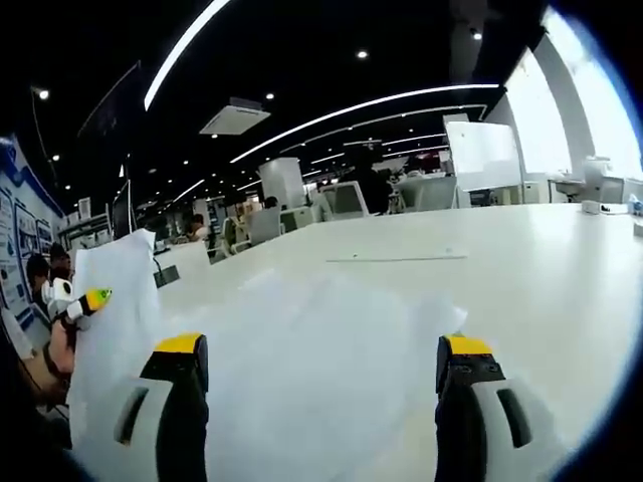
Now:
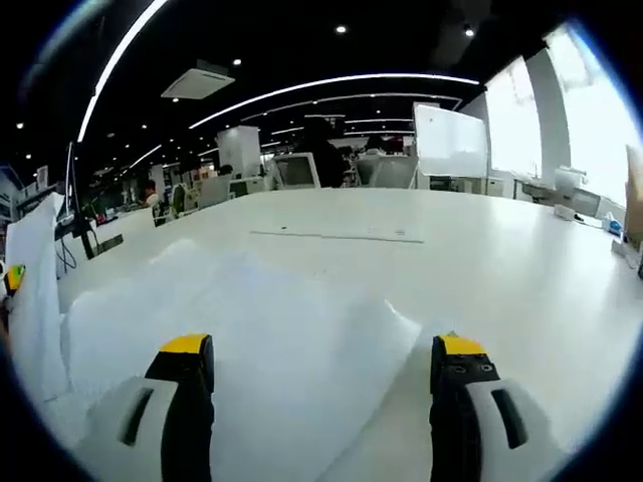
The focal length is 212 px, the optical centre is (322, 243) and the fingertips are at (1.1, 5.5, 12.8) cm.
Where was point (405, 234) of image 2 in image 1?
[452, 251]
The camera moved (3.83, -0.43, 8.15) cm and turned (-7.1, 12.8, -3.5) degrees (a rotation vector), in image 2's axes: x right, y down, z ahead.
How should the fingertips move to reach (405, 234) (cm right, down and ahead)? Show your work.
In image 1: (452, 251)
Lens distortion: too large to triangulate
Depth ≈ 30.9 cm
Right of the camera ≈ 12.9 cm
Down from the camera ≈ -1.4 cm
From the fingertips = (right, down, depth) − fingertips = (12.9, -1.4, 30.9) − (1.1, 5.5, 12.8) = (11.8, -6.9, 18.1) cm
If I closed now, would that point be between the fingertips? no
